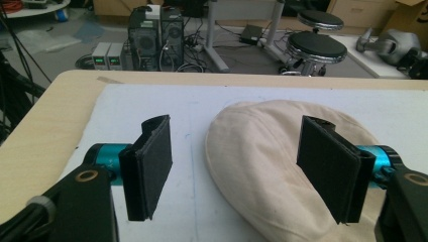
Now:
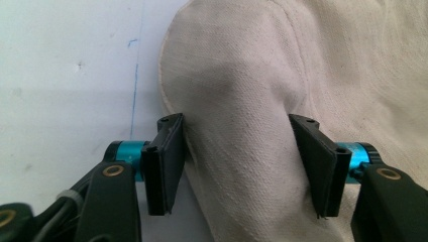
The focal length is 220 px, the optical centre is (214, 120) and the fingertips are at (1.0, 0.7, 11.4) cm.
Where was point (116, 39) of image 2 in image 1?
[179, 135]
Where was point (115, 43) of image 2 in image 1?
[178, 137]
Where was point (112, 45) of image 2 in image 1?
[177, 138]
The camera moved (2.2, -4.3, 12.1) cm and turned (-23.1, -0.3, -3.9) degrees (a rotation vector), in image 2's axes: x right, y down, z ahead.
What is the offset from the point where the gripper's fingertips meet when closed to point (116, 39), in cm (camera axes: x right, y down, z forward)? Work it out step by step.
Match in image 1: (179, 135)
Lens distortion: small
Corrected for the turn = (179, 135) rotated by (23.1, 0.3, 3.9) degrees = (180, 41)
Parallax in x = 180 − 116 = 64 px
Pixels from centre = 180 − 214 = -34 px
Depth = (focal length × move right − pixels from centre × move ahead) ÷ parallax = (220 × 2.2 − (-34) × 12.1) ÷ 64 = (484 − (-411.4)) ÷ 64 = 895.4 ÷ 64 = 14.0 cm
Right of the camera = (x − centre x) × depth ÷ focal length = (116 − 214) × 14.0 ÷ 220 = -6.2 cm
Down from the camera = (y − centre y) × depth ÷ focal length = (39 − 120) × 14.0 ÷ 220 = -5.2 cm
Offset = (right, down, depth) − fingertips = (-6.2, -5.2, 14.0) − (1.0, 0.7, 11.4) = (-7.2, -5.9, 2.6) cm
Between the fingers? no
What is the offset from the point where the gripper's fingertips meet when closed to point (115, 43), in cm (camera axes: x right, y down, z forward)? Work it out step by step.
Match in image 1: (178, 137)
Lens distortion: small
Corrected for the turn = (178, 137) rotated by (23.1, 0.3, 3.9) degrees = (179, 43)
Parallax in x = 179 − 115 = 64 px
Pixels from centre = 179 − 214 = -35 px
Depth = (focal length × move right − pixels from centre × move ahead) ÷ parallax = (220 × 2.2 − (-35) × 12.1) ÷ 64 = (484 − (-423.5)) ÷ 64 = 907.5 ÷ 64 = 14.2 cm
Right of the camera = (x − centre x) × depth ÷ focal length = (115 − 214) × 14.2 ÷ 220 = -6.4 cm
Down from the camera = (y − centre y) × depth ÷ focal length = (43 − 120) × 14.2 ÷ 220 = -5.0 cm
Offset = (right, down, depth) − fingertips = (-6.4, -5.0, 14.2) − (1.0, 0.7, 11.4) = (-7.4, -5.7, 2.8) cm
Between the fingers? no
